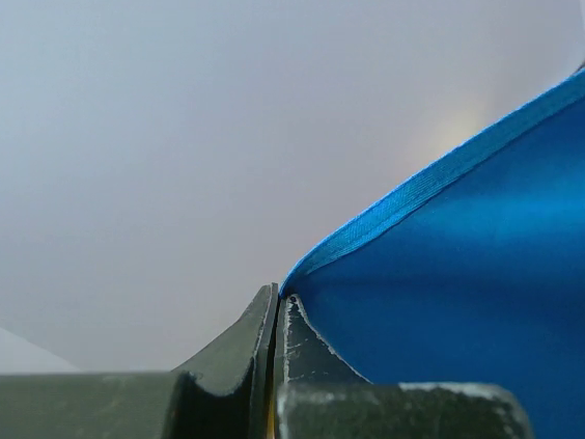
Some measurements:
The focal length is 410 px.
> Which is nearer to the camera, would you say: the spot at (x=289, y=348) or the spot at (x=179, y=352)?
the spot at (x=289, y=348)
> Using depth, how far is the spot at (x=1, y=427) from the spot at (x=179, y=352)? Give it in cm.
79.0 cm
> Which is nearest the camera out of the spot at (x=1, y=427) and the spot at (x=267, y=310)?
the spot at (x=1, y=427)
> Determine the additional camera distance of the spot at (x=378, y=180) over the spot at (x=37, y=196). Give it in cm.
23.0 cm
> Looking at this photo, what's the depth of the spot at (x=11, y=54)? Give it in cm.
49.7 cm
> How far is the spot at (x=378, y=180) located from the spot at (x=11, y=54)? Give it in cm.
60.2 cm
